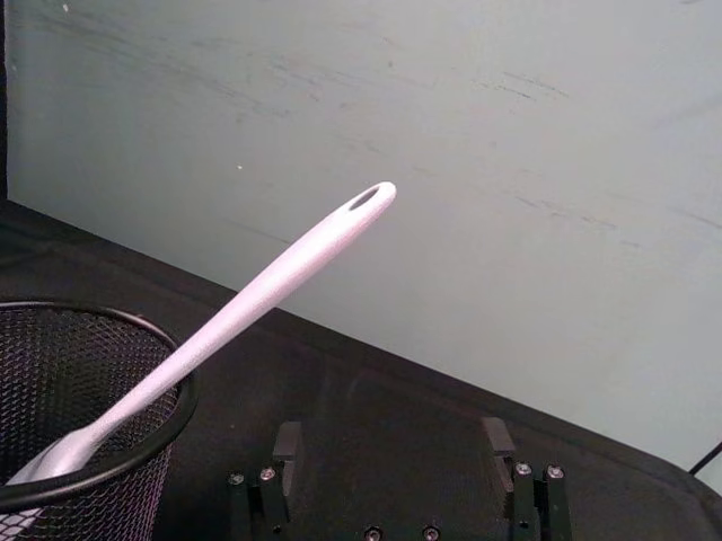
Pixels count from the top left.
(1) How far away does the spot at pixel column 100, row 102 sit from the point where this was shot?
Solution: 714 mm.
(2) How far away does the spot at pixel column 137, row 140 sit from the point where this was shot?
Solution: 722 mm.
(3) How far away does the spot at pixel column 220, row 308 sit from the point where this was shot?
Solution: 377 mm.
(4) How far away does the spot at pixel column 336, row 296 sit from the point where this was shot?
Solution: 744 mm.
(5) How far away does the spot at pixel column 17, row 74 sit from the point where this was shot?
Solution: 730 mm.
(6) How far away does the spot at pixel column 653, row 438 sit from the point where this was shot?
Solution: 719 mm.
